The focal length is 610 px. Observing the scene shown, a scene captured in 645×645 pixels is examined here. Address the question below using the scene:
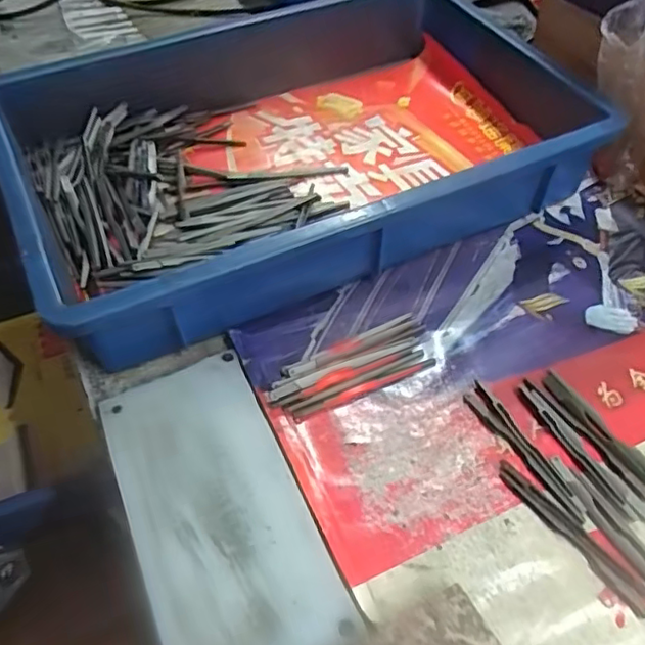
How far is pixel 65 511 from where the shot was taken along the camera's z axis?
1.612 ft

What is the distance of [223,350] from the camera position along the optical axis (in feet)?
1.374

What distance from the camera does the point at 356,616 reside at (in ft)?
1.004

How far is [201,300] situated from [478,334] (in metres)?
0.193

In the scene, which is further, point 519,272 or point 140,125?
point 140,125

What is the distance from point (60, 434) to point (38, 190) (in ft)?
0.801

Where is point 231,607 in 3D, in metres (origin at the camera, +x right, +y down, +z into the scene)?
(-0.047, 0.147, 0.307)

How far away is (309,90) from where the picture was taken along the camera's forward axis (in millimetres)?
618

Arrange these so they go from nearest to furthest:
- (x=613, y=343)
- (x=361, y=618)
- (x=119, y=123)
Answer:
(x=361, y=618) → (x=613, y=343) → (x=119, y=123)

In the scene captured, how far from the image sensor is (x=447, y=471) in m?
0.359

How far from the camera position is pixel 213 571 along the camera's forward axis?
1.046ft

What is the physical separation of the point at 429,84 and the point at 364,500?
0.446 meters

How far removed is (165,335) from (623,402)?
1.010 ft

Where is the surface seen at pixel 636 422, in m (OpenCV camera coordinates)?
(0.200, 0.064, 0.377)

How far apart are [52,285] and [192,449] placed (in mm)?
125

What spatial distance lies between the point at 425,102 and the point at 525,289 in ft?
0.833

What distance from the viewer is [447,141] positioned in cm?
57.5

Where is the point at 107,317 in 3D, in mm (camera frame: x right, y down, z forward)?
(-123, -2, 357)

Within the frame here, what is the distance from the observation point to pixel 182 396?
1.302 ft

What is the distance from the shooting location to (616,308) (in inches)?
17.25

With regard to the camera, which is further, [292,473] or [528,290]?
[528,290]

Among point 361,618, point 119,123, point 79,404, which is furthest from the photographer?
point 79,404

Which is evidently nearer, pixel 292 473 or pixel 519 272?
pixel 292 473
